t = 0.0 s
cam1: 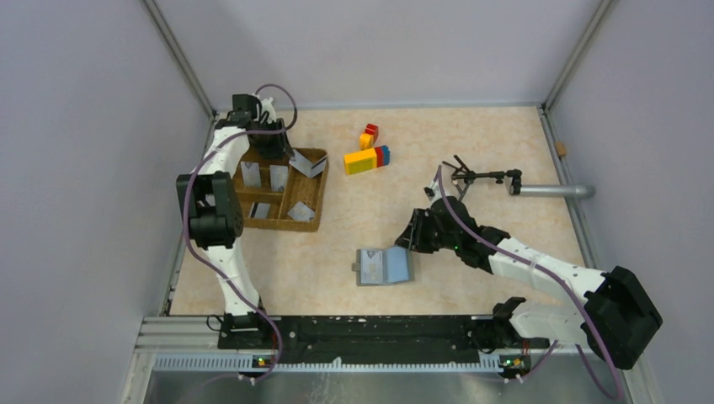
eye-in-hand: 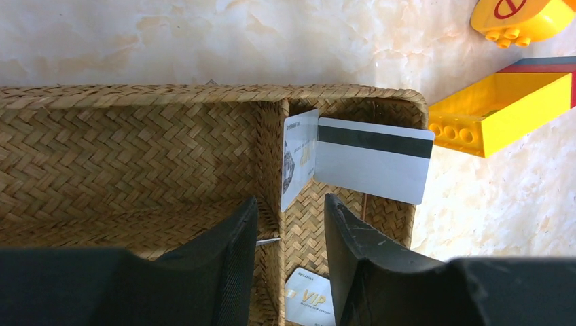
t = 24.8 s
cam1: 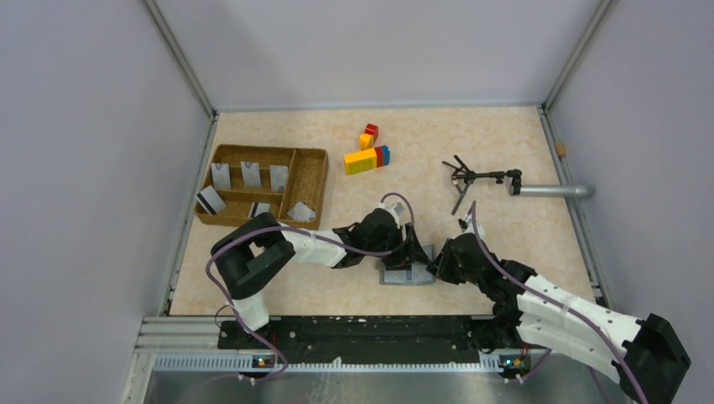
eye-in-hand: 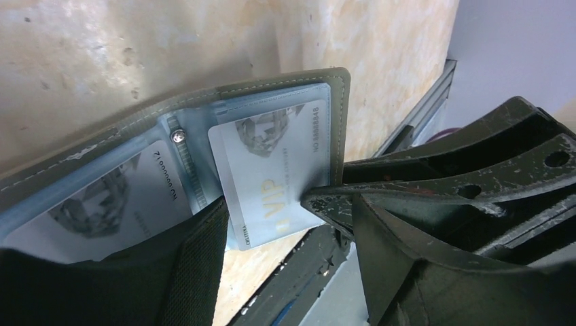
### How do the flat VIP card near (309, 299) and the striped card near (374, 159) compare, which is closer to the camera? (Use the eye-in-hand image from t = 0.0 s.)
striped card

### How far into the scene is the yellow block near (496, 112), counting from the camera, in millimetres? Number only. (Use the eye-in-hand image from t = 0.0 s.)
217

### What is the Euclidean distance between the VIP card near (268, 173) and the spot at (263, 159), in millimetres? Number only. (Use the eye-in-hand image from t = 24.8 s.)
9

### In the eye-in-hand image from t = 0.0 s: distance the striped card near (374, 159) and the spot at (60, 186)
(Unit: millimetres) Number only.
213

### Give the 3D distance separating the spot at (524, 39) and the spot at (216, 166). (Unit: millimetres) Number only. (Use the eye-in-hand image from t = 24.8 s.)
539

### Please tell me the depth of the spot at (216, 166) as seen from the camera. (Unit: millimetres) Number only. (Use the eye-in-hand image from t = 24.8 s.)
131

